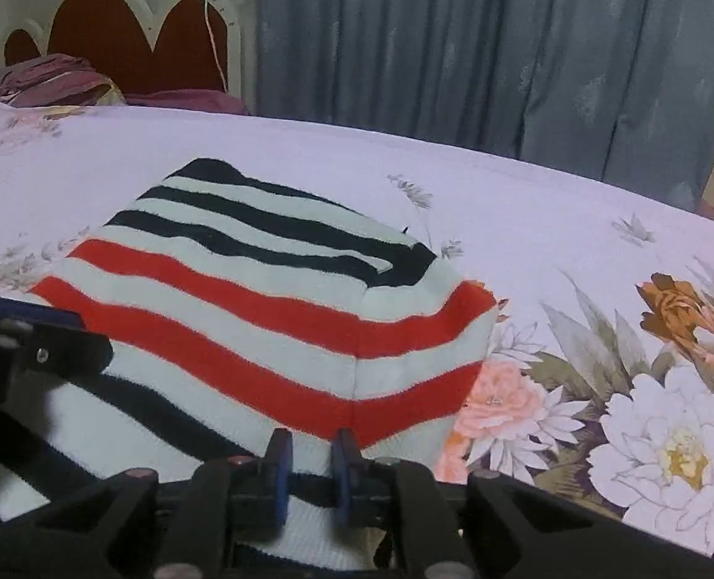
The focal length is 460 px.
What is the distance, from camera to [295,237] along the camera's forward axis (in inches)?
9.02

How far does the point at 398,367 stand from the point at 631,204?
43.0cm

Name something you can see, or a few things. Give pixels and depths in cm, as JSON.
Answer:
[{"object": "purple pillow", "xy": [48, 78], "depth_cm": 120.2}]

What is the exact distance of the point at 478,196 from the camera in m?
0.41

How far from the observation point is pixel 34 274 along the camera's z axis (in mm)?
263

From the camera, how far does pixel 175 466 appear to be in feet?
0.44

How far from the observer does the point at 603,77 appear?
1103mm

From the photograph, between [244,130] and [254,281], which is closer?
[254,281]

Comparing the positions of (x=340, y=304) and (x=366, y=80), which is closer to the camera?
(x=340, y=304)

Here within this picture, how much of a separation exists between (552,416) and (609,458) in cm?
3.9

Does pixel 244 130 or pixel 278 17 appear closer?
pixel 244 130

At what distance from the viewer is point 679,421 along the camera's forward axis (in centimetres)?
21.5

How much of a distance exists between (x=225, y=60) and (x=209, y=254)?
1579mm

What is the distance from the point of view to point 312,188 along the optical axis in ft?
1.26

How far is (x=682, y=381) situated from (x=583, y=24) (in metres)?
1.24

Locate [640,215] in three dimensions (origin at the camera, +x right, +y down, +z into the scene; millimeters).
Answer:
(310, -88, 429)

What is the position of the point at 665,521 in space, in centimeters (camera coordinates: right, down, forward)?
(15.4, 10.6, 16.5)

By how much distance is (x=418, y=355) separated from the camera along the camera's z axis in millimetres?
173
